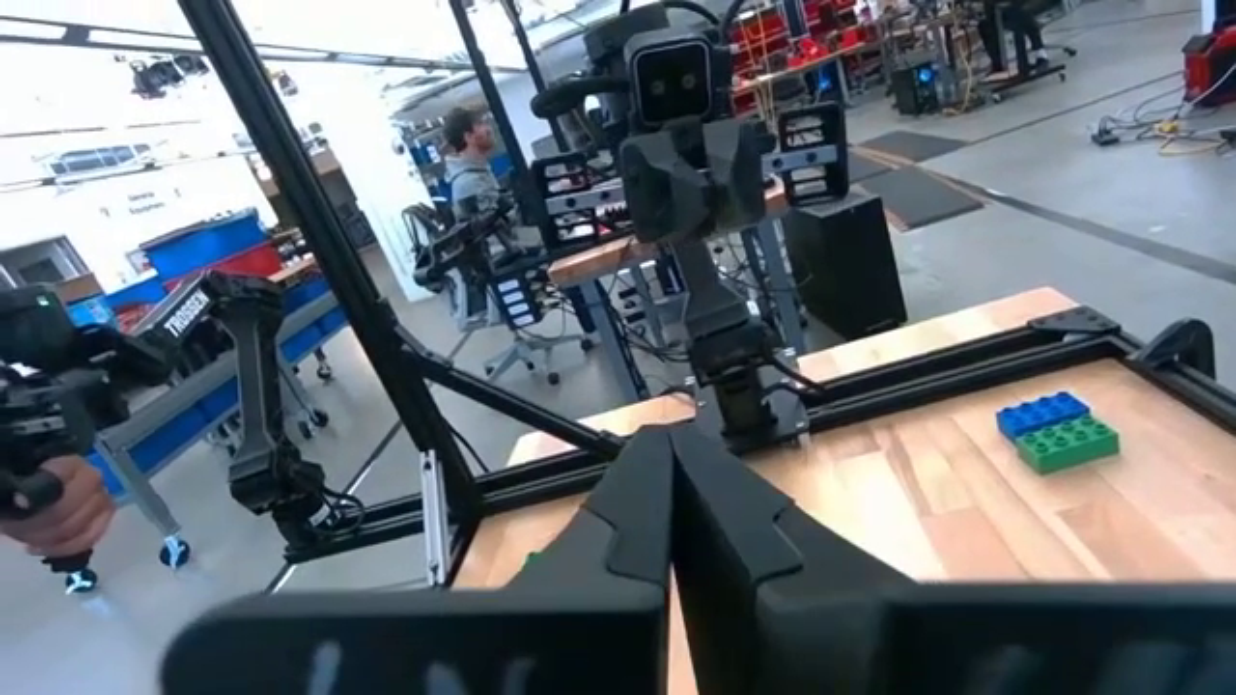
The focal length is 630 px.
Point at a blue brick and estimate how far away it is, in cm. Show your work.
Pixel: (1039, 414)
Endpoints: (1000, 427), (1078, 400)
Size in the image = √((1078 - 1000)² + (427 - 400)²) = 83 px
True size ≈ 7.1 cm
Distance = focal length × true size / size in the image = 630 × 7.1 / 83 = 53.9 cm
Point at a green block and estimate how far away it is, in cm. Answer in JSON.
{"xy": [1067, 444], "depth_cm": 50.7}
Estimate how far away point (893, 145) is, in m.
5.162
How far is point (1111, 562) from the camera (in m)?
0.422
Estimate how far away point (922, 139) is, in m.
5.056
